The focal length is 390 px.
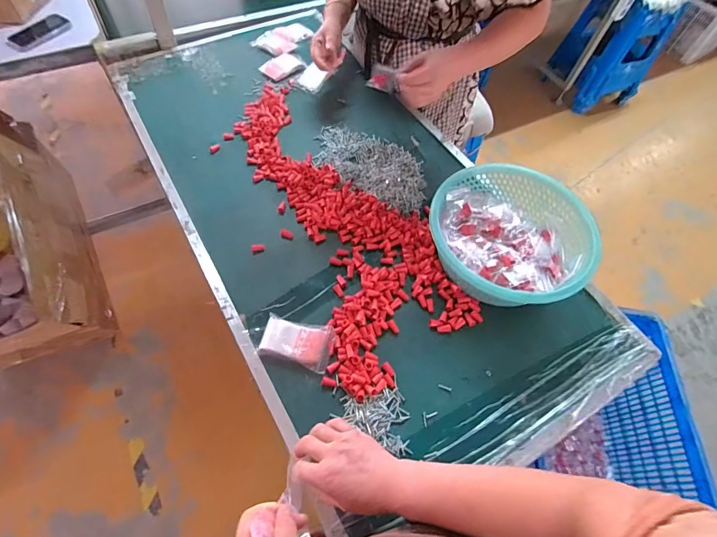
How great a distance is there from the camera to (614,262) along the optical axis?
1.725 metres

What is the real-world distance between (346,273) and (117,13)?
6.205 feet

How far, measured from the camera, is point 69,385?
4.045 ft

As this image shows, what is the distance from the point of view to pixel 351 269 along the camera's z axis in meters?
0.702

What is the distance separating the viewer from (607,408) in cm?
134.1

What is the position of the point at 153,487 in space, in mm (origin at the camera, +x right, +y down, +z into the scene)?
(-617, 659, 1129)

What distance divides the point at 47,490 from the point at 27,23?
51.16 inches

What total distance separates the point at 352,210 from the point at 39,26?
1043 mm

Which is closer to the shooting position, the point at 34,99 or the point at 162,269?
the point at 162,269

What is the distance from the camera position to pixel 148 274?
58.69 inches

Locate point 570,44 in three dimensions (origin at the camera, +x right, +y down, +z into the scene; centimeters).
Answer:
(108.5, -114.8, 205.4)

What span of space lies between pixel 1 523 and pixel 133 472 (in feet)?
1.115

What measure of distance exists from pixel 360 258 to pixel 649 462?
1.116 meters

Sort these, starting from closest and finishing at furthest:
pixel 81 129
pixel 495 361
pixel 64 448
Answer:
pixel 495 361
pixel 64 448
pixel 81 129

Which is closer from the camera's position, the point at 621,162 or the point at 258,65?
the point at 258,65

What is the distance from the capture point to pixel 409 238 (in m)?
0.740

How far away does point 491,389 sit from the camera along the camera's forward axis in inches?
24.31

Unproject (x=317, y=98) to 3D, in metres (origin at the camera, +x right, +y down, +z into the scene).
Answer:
(-0.103, -0.416, 0.950)

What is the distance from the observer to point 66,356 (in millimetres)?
1271

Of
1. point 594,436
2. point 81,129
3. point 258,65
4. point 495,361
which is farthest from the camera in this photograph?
point 81,129

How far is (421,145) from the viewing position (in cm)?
88.5

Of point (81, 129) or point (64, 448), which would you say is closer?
point (64, 448)

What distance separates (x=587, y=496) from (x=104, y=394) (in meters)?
1.388
